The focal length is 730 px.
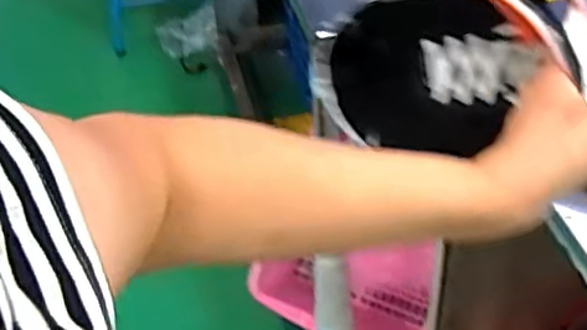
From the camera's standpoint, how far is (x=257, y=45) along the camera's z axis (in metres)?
2.233

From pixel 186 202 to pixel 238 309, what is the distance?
3.464 feet

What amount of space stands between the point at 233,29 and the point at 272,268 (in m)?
1.026

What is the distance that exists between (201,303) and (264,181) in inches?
41.96

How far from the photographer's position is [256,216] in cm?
39.0

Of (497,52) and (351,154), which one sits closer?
(351,154)

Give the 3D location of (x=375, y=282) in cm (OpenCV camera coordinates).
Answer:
(16.0, 22.8, 142.4)

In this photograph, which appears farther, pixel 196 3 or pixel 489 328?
pixel 196 3

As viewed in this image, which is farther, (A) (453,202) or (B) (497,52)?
(B) (497,52)

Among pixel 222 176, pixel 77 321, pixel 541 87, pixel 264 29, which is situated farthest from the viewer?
pixel 264 29

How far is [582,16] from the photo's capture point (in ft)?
1.348

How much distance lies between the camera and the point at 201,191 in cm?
37.8

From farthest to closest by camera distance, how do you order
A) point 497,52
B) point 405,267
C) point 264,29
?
point 264,29, point 405,267, point 497,52

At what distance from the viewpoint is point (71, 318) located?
0.221m

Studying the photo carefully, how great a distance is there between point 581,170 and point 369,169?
0.115 meters

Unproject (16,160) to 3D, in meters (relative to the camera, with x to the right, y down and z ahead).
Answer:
(-0.080, -0.001, 0.221)

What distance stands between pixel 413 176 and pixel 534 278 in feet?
2.576

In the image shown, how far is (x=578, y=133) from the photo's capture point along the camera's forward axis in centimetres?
38.5

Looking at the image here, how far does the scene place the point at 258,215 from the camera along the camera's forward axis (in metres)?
0.389

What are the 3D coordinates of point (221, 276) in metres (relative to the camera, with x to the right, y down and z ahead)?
(-0.135, 0.210, 1.417)

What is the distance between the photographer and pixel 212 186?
0.378m

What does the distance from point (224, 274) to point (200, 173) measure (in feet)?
3.490

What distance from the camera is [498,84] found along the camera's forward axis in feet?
1.704
